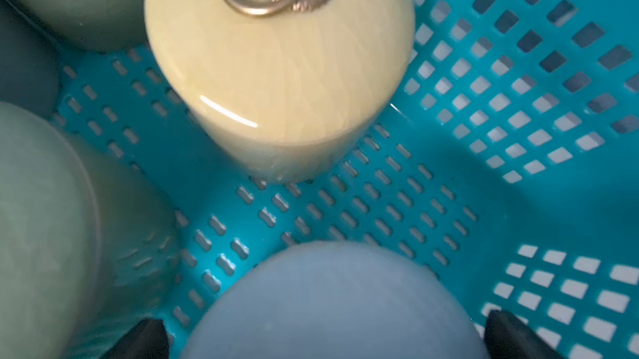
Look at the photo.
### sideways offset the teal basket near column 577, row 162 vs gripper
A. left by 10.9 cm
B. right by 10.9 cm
B

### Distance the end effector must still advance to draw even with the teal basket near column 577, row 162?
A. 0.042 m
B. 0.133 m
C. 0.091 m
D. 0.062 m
D

